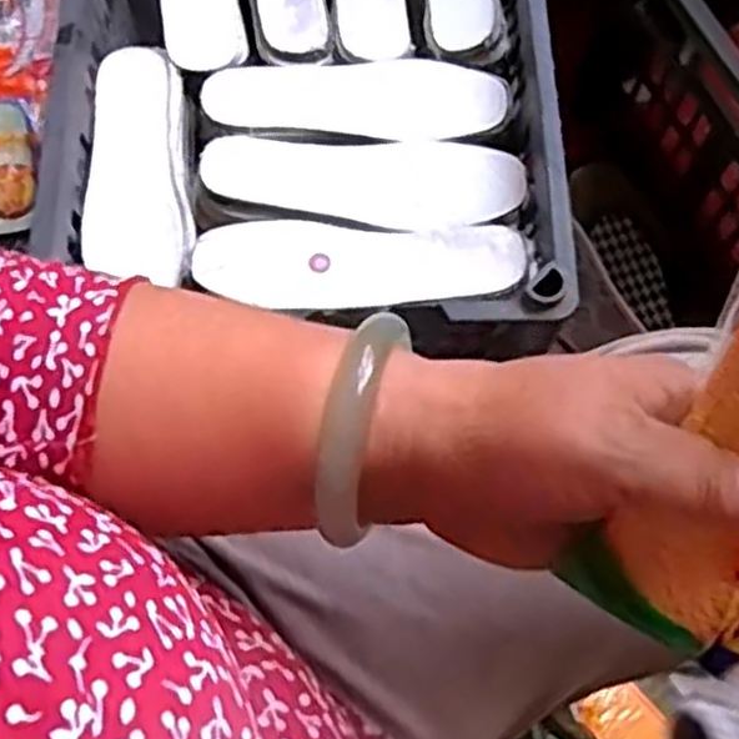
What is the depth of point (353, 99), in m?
0.702
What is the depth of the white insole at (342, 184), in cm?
67.2
